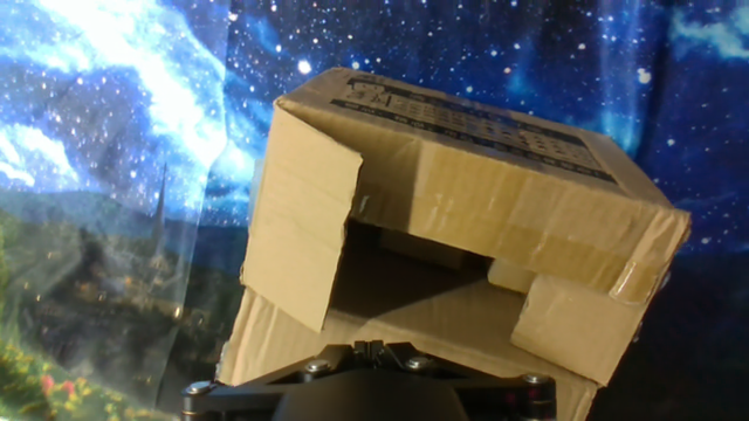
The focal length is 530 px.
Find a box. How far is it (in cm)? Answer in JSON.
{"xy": [406, 159], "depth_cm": 25.6}
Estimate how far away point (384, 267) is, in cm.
34.6
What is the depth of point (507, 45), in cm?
36.3
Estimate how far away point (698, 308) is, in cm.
42.5
